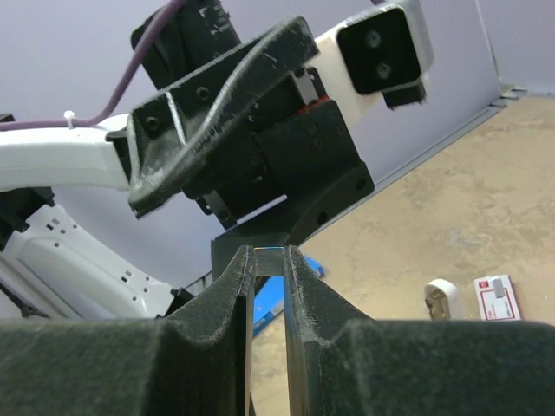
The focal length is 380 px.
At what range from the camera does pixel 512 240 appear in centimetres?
48.2

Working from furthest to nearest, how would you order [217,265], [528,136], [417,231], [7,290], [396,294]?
[7,290]
[528,136]
[417,231]
[396,294]
[217,265]

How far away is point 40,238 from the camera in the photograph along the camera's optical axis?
0.422 metres

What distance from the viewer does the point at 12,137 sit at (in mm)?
352

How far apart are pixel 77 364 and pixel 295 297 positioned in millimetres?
65

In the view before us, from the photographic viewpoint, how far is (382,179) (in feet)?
2.718

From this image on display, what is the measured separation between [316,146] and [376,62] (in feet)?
0.191

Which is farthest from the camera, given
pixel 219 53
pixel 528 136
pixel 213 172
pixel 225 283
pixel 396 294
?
pixel 528 136

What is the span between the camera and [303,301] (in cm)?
8.9

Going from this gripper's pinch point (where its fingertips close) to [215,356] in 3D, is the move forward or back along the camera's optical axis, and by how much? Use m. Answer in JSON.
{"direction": "back", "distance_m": 0.099}

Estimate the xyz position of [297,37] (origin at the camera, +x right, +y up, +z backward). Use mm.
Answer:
(9, 84, -186)

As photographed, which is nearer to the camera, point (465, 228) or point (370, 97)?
point (370, 97)

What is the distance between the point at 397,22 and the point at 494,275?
371 millimetres

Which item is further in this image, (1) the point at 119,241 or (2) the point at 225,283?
(1) the point at 119,241

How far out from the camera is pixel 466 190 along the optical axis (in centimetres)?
60.7

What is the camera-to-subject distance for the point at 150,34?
0.831 feet

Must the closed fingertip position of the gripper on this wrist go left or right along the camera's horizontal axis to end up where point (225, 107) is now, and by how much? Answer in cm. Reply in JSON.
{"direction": "left", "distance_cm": 1.9}

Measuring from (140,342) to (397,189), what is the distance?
72.4 centimetres

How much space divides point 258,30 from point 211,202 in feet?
1.765

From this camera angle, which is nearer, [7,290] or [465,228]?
[465,228]

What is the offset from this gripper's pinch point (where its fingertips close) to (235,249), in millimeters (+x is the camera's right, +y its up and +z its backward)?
(-19, -4, -49)

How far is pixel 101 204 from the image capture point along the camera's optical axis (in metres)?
0.709

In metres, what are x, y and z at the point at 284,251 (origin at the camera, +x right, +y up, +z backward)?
(0.003, -0.016, -0.137)

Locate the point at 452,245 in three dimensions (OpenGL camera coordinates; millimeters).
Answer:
(245, -53, -529)

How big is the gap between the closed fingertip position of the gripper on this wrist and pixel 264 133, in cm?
8.9

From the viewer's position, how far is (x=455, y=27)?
2.514ft

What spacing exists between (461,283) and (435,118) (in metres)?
0.468
